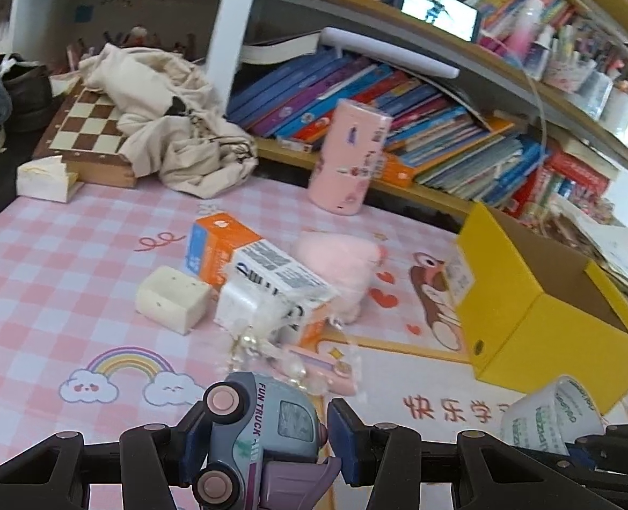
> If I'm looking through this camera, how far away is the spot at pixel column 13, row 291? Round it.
Approx. 0.28 m.
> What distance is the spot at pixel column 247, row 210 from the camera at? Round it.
Approx. 0.53 m.
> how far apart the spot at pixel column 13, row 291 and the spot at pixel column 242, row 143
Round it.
Approx. 0.39 m.
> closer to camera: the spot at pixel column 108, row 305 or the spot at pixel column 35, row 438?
The spot at pixel column 35, row 438.
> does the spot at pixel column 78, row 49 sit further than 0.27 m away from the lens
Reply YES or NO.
YES.
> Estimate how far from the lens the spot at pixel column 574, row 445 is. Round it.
Approx. 0.18 m.
